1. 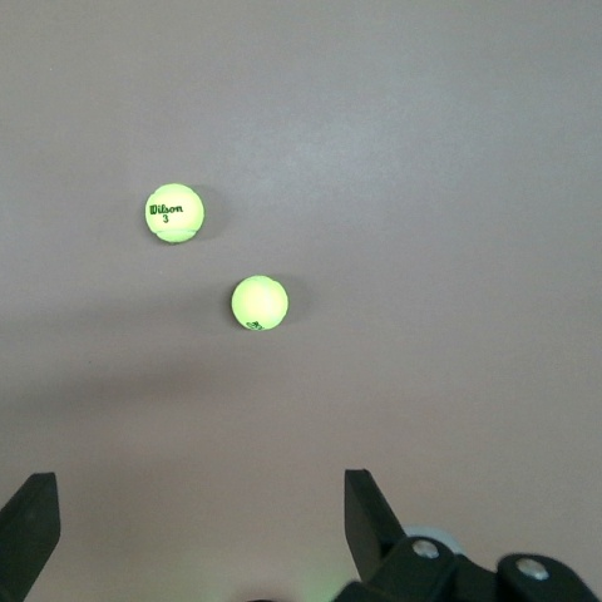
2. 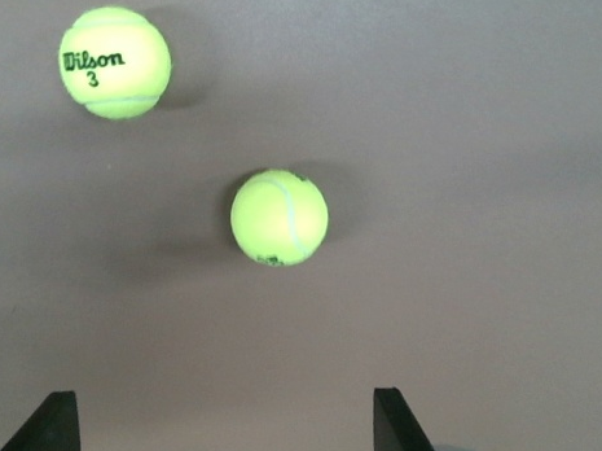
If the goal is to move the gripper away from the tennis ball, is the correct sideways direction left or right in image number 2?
right
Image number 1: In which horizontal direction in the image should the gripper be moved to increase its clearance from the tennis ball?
right
